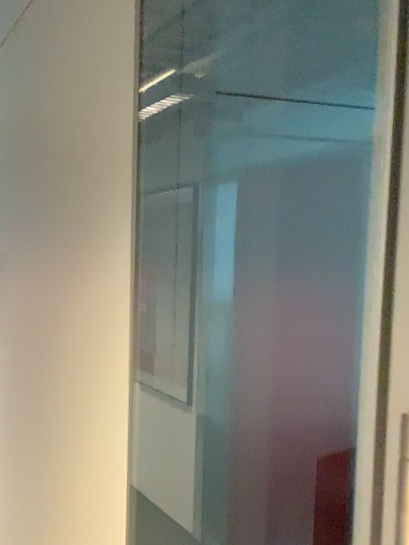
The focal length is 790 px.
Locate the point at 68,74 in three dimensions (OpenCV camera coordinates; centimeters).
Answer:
(-20, -30, 120)

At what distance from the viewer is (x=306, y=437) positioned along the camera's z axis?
89.4 inches

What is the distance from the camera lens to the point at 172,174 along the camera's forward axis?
91 cm

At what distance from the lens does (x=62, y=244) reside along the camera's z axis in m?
1.22

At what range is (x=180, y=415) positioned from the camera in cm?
92

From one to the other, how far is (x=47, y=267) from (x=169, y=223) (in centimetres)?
47

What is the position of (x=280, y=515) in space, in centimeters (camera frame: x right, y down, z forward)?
(22, 71, 226)

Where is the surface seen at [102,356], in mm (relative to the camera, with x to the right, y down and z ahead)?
(-131, 107, 999)

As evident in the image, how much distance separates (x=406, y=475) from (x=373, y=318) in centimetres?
9

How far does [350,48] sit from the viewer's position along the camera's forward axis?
2172mm

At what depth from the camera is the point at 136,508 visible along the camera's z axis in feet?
2.94

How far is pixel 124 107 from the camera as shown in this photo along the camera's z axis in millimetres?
929

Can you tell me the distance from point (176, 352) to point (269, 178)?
0.24 metres

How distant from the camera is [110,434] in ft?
3.18

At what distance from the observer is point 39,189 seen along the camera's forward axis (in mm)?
1383
